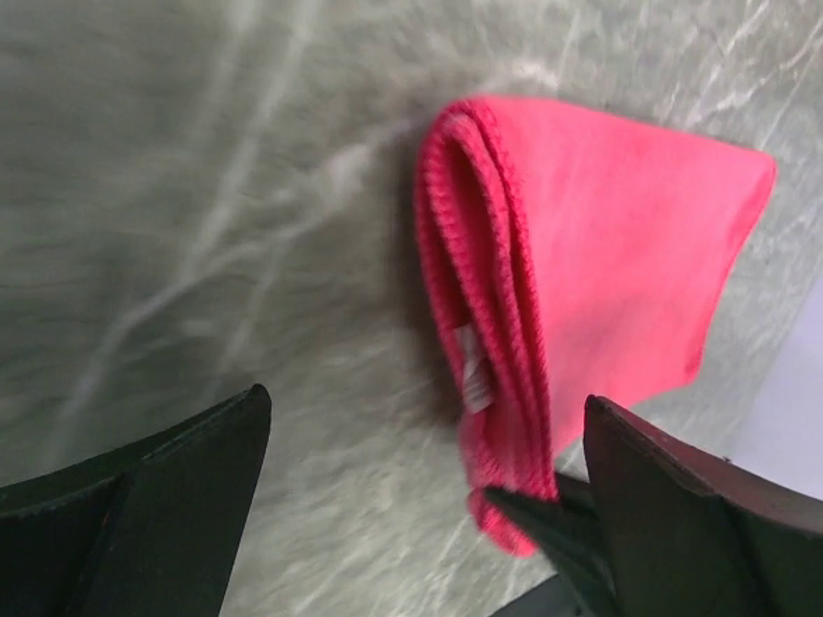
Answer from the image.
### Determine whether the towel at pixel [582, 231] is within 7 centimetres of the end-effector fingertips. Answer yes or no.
No.

